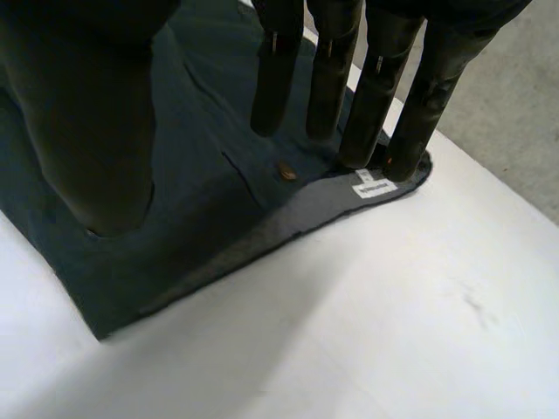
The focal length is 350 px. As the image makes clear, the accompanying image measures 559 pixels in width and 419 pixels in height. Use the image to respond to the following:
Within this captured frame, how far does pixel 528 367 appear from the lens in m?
0.28

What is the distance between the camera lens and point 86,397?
146mm

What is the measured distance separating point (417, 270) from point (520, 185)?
0.42m

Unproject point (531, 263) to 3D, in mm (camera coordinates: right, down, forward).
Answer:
(315, 70, 421)

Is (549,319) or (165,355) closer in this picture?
(165,355)

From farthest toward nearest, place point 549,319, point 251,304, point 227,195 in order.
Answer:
point 549,319 > point 227,195 > point 251,304

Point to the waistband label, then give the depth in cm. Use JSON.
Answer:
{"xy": [370, 186], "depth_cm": 35.7}

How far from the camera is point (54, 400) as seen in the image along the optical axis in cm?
14.1

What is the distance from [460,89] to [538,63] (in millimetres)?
108

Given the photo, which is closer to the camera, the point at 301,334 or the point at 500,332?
the point at 301,334

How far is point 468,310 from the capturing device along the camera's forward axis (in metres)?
0.30

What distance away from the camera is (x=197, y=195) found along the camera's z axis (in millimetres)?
248

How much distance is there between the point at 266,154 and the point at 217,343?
18.0 centimetres

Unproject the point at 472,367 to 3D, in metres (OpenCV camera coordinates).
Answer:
(0.147, 0.121, 0.255)

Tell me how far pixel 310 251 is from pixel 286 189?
62 mm

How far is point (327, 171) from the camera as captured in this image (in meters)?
0.34

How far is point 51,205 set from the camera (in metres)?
0.19

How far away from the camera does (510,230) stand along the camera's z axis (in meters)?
0.46
